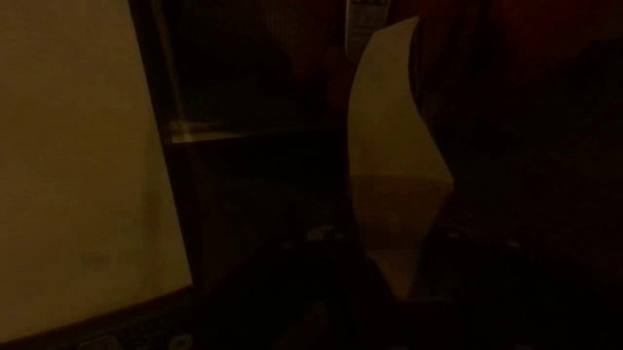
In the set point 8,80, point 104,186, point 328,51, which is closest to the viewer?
point 8,80

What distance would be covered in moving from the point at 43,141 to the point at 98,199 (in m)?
0.063

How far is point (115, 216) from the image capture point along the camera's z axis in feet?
1.039

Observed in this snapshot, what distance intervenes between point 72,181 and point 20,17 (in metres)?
0.122

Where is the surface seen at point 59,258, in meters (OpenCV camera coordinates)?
(-0.226, 0.073, 0.319)

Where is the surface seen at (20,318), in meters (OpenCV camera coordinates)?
(-0.274, 0.133, 0.335)

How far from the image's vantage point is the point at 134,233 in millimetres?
333

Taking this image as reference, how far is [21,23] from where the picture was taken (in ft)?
0.734

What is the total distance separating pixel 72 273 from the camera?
0.331 m

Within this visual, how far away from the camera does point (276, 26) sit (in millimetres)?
351

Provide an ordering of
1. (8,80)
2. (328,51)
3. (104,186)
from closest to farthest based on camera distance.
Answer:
(8,80)
(104,186)
(328,51)

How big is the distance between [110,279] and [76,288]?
0.094 feet

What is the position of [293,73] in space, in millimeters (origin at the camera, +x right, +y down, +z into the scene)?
(-23, -117, 400)

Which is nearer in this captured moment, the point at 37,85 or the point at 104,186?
the point at 37,85

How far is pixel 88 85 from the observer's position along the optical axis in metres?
0.254

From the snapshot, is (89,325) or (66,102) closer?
(66,102)

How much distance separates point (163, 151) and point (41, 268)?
15.4 cm

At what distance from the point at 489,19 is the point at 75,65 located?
1.133 ft

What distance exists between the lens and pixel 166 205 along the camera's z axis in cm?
33.0

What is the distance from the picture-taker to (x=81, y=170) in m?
0.285

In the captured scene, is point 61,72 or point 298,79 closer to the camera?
point 61,72

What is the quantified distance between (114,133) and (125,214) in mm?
80

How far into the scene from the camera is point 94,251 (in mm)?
327
